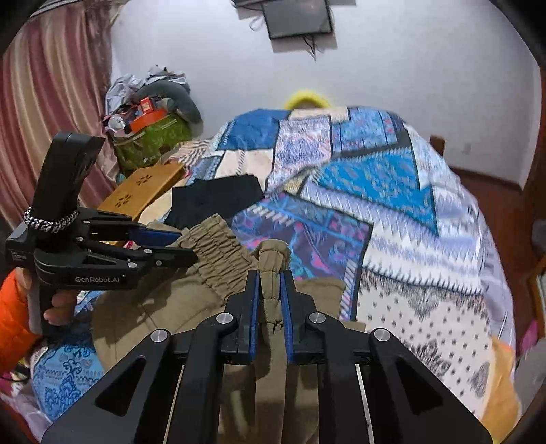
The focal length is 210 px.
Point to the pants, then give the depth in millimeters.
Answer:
[212, 246], 199 millimeters

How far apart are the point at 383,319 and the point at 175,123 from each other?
1.75m

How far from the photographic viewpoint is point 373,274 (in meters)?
0.26

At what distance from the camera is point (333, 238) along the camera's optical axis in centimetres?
29.6

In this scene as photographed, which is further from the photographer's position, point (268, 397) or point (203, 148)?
point (203, 148)

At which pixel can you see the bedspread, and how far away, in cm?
(410, 205), 31.2 cm

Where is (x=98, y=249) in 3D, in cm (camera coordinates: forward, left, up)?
(12.1, 12.6, -1.7)

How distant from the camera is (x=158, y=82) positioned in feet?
3.78

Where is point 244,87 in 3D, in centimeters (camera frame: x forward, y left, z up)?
(125.5, 15.9, 98.3)

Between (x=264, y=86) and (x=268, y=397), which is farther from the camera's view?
(x=264, y=86)

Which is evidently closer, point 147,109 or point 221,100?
point 147,109

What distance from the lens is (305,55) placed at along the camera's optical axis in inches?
38.90

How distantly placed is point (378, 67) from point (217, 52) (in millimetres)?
1093

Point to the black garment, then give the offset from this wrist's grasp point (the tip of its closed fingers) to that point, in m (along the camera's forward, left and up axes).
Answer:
(218, 198), offset (0.382, 0.120, 0.105)

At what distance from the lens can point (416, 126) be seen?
1.05 meters

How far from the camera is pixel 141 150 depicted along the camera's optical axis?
131.5 cm

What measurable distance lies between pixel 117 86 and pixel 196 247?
2072mm

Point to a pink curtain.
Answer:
(51, 85)

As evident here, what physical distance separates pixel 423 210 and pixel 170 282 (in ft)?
1.41

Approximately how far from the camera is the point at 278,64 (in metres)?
1.08

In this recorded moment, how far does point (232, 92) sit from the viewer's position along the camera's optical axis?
130.0 cm
